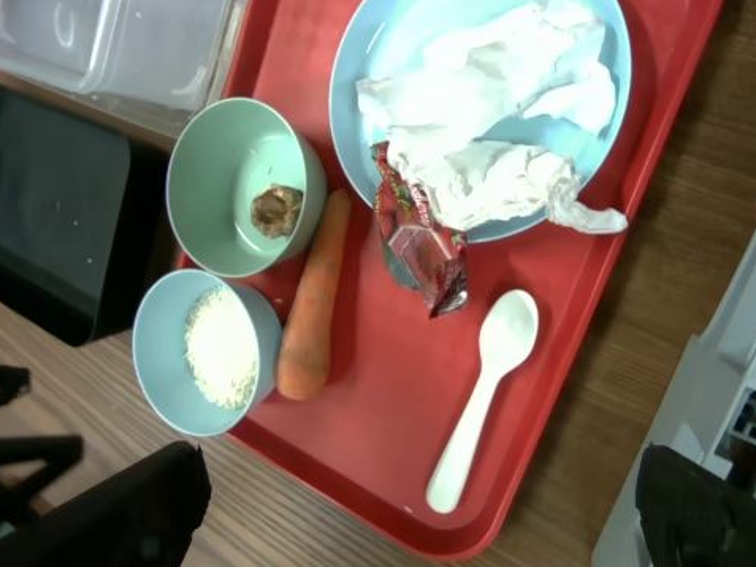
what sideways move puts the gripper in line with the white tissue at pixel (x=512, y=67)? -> right 0.050 m
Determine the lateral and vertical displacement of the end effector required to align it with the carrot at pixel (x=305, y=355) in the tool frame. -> left 0.076 m, down 0.115 m
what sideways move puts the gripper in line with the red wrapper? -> right 0.003 m
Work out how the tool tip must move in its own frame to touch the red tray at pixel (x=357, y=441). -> left 0.045 m, down 0.186 m, forward 0.215 m
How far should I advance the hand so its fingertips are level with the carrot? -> 0.217 m
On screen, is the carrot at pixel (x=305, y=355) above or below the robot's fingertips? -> above
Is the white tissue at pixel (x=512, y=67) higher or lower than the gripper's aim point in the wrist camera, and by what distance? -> up 0.061 m
